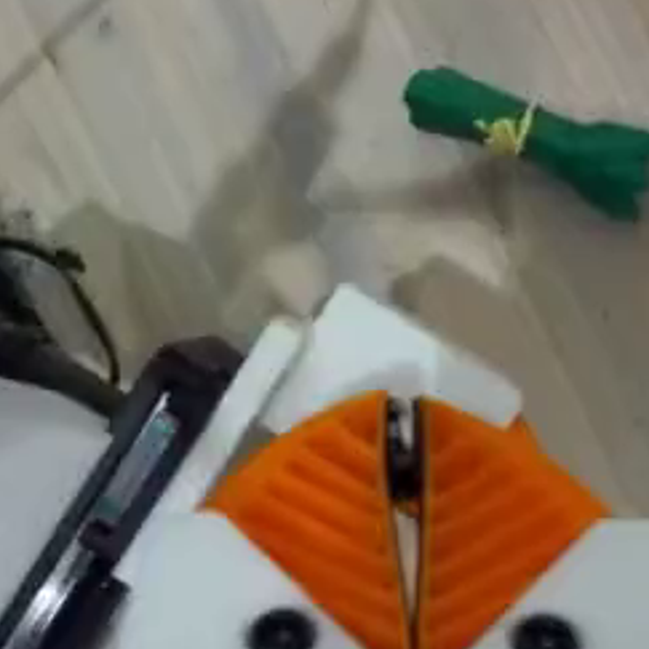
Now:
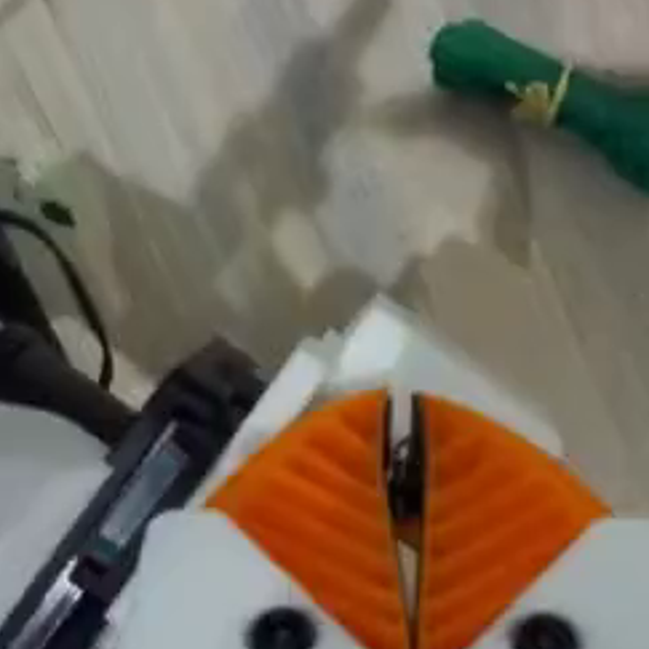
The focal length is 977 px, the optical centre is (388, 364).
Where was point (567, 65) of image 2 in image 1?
[530, 102]
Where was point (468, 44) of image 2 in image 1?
[438, 87]
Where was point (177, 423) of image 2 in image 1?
[169, 395]
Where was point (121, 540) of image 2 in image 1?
[123, 504]
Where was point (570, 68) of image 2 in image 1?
[533, 104]
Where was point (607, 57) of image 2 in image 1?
[567, 96]
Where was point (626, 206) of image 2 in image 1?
[593, 231]
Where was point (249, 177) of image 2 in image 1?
[244, 215]
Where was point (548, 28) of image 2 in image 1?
[514, 76]
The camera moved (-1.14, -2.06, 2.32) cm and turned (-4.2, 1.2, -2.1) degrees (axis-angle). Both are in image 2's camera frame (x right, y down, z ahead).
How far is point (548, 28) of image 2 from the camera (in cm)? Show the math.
In image 1: (514, 76)
Lens distortion: small
Corrected for the turn = (514, 76) rotated by (4.2, -1.2, 2.1) degrees = (508, 2)
Parallax in x = 508 - 548 = -40 px
Pixels from centre = 508 - 388 = 120 px
Depth = (focal length * move right - pixels from centre * move ahead) / parallax = (977 * (-1.14) - 120 * 2.32) / (-40) = (-1113.78 - 278.4) / (-40) = -1392.18 / (-40) = 34.8 cm
